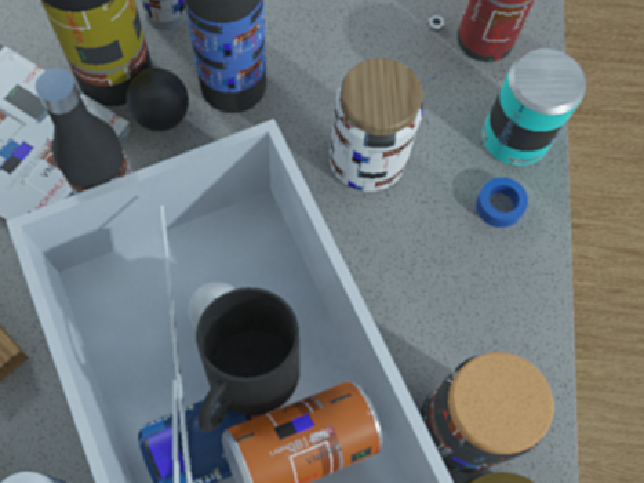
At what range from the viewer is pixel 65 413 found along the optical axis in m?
0.695

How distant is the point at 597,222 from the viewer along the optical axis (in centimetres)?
152.2

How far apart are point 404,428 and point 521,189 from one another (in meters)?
0.307

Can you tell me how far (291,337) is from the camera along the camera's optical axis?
0.630 m

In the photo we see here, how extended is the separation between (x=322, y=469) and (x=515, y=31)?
1.706 feet

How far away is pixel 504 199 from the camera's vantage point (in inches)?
31.82

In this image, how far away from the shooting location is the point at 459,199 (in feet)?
2.644

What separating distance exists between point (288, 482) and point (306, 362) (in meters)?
0.169

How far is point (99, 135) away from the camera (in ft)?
2.064

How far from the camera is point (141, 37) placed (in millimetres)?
784

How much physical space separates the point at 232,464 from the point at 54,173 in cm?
38.5

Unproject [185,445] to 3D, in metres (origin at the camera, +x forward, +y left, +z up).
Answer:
(0.610, 0.116, -0.174)

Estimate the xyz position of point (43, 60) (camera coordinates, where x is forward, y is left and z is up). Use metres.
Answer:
(0.851, 0.323, 0.209)

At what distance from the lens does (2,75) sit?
82.6cm

